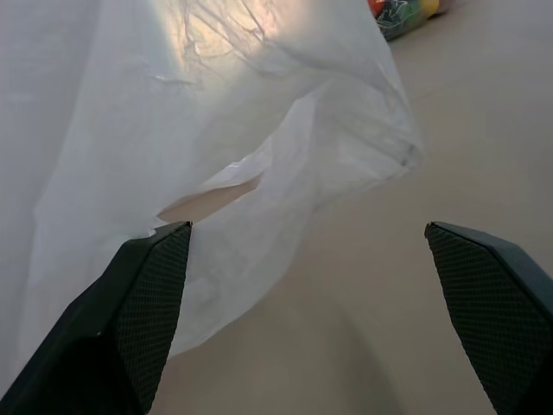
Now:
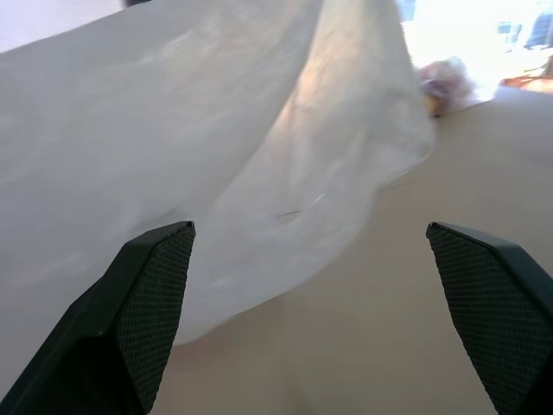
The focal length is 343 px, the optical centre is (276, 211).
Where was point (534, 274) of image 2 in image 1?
on the gripper
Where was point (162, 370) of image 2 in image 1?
on the gripper
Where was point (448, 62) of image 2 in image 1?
out of view
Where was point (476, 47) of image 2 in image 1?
out of view
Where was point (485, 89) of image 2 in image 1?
out of view
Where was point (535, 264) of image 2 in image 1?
on the gripper
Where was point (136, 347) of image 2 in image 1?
on the gripper
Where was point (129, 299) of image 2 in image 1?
on the gripper
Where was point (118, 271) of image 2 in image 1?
on the gripper
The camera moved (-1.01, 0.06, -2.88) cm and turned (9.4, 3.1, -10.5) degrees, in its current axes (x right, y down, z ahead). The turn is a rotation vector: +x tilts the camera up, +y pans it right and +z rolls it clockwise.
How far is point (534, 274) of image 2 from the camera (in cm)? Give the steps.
In image 1: it moves with the camera, so can't triangulate
Depth ~ 6.7 cm
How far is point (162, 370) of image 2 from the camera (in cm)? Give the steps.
In image 1: it moves with the camera, so can't triangulate
Depth ~ 7.6 cm
